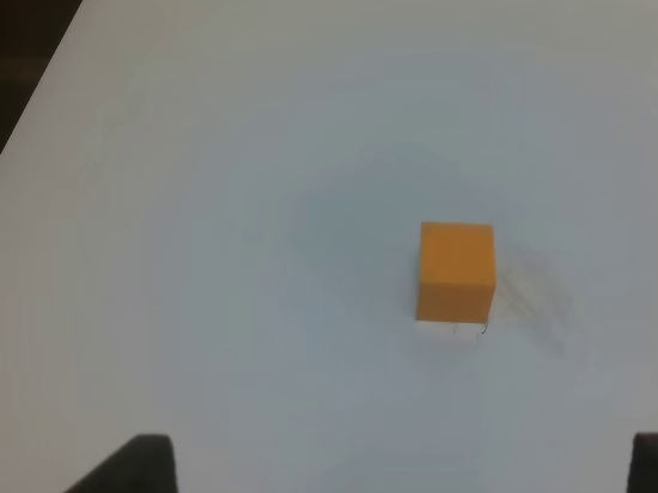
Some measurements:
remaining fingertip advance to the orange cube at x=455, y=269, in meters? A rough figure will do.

0.24 m

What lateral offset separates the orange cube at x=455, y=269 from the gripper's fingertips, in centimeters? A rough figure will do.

right by 3 cm

